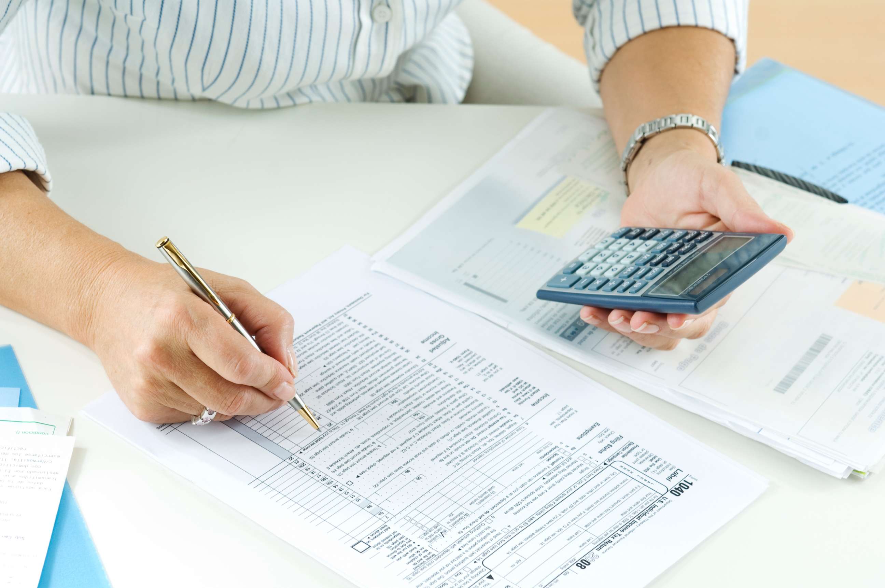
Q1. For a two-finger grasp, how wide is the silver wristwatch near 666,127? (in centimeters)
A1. The span of the silver wristwatch near 666,127 from edge to edge is 5.9cm.

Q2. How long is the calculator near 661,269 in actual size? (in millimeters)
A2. End to end, the calculator near 661,269 spans about 132mm.

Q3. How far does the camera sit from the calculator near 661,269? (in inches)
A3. The distance between the lens and the calculator near 661,269 is 26.9in.

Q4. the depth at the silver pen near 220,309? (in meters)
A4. Looking through the camera, the silver pen near 220,309 is about 0.639m away.

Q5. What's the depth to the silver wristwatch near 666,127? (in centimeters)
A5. The silver wristwatch near 666,127 appears at a camera distance of 80.5cm.

